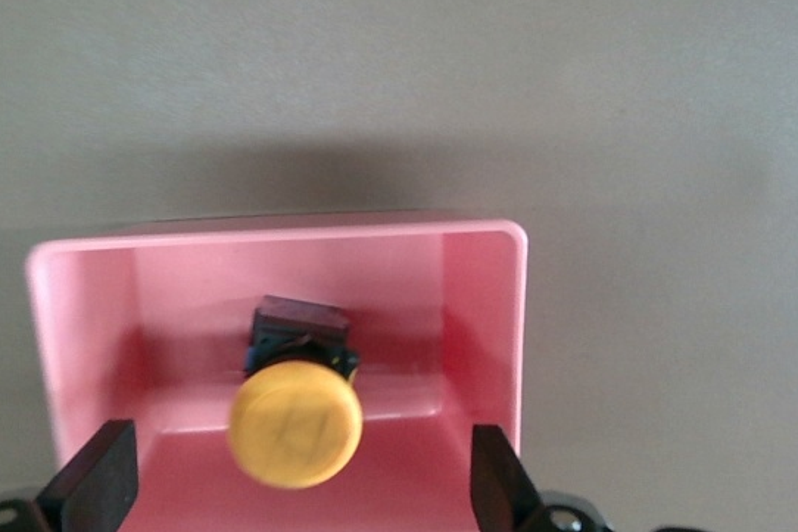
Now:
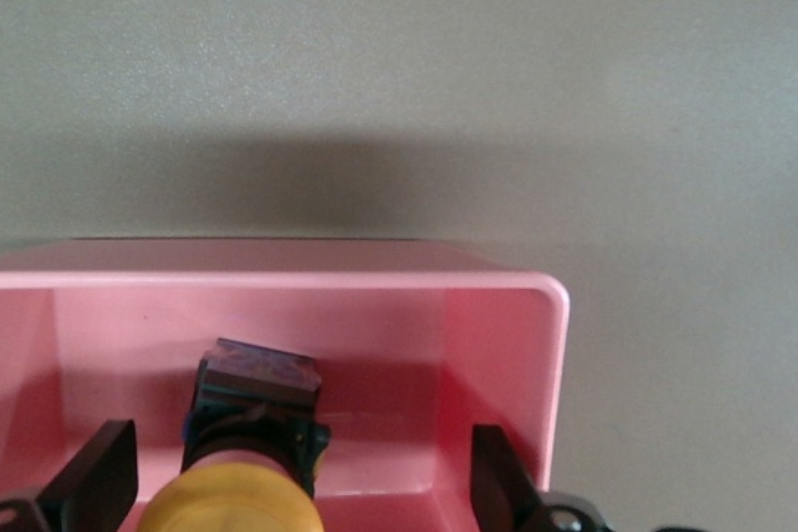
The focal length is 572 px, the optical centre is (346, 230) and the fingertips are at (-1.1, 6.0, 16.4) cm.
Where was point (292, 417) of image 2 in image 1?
[330, 345]
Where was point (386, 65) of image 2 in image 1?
[386, 73]
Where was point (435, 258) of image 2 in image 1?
[428, 215]
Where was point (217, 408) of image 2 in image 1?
[272, 341]
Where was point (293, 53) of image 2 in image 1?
[313, 68]
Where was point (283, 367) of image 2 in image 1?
[318, 313]
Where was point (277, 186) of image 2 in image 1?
[306, 173]
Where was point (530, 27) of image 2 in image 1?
[499, 35]
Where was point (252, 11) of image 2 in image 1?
[279, 36]
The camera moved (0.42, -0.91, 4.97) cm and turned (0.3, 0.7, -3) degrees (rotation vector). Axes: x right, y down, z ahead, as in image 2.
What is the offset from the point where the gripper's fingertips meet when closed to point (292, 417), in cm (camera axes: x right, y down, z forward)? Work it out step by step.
Match in image 1: (330, 345)
Lens distortion: small
Corrected for the turn = (330, 345) rotated by (-0.3, -0.7, 3) degrees = (317, 347)
Disparity in y = 347 − 417 = -70 px
Pixels from centre = 347 − 230 = 117 px
Depth = (focal length × move down − pixels from centre × move ahead) ÷ disparity = (572 × (-0.91) − 117 × 4.97) ÷ (-70) = (-520.52 − 581.49) ÷ (-70) = -1102.01 ÷ (-70) = 15.7 cm
Right of the camera = (x − centre x) × depth ÷ focal length = (292 − 346) × 15.7 ÷ 572 = -1.5 cm
Down from the camera = (y − centre y) × depth ÷ focal length = (417 − 230) × 15.7 ÷ 572 = 5.1 cm
From the fingertips = (right, down, depth) − fingertips = (-1.5, 5.1, 15.7) − (-1.1, 6.0, 16.4) = (-0.4, -0.9, -0.7) cm
Would the fingertips close on that exact spot? yes
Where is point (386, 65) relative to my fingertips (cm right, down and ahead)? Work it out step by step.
Match in image 1: (386, 73)
Lens distortion: small, but there's too little parallax to triangulate reliably
Depth by eye ≈ 18.4 cm
Right of the camera = (x − centre x) × depth ÷ focal length = (386 − 346) × 18.4 ÷ 572 = 1.3 cm
Down from the camera = (y − centre y) × depth ÷ focal length = (65 − 230) × 18.4 ÷ 572 = -5.3 cm
From the fingertips = (right, down, depth) − fingertips = (1.3, -5.3, 18.4) − (-1.1, 6.0, 16.4) = (2.4, -11.3, 2.0) cm
Would the fingertips close on that exact spot? no
